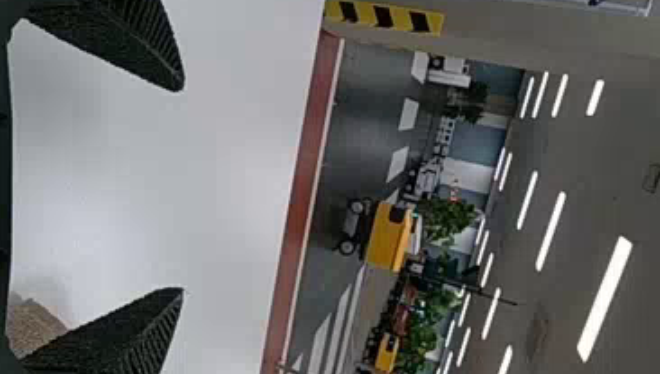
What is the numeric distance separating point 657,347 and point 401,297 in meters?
10.446

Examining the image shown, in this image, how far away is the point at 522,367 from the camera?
5.526m

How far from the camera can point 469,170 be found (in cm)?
1432.0

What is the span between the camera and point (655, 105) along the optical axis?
3646 millimetres

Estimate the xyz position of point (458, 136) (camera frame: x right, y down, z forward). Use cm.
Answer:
(474.8, -185.8, 1426.1)

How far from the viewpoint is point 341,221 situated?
4.634 m

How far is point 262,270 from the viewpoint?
56.4 cm

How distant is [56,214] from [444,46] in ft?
7.715

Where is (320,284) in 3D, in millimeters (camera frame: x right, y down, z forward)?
(-110, 1102, 4416)

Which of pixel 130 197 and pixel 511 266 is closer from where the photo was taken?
pixel 130 197

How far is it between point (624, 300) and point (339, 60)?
10.515 feet

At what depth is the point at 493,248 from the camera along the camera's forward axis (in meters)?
10.541

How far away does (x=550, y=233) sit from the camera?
5794 mm

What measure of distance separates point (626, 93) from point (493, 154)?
986.5cm

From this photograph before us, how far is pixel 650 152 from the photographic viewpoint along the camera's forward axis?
3.522 metres

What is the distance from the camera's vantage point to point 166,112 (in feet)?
1.014

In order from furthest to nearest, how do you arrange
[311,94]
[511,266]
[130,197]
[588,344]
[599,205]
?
[511,266] > [599,205] > [588,344] > [311,94] > [130,197]

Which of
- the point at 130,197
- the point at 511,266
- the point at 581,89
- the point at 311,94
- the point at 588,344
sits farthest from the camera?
the point at 511,266

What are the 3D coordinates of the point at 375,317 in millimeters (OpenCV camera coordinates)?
(1128, 3181, 9513)

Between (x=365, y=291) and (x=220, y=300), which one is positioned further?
(x=365, y=291)

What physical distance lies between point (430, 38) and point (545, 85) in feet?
27.961

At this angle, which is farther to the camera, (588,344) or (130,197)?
(588,344)

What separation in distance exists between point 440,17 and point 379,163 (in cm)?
405.9
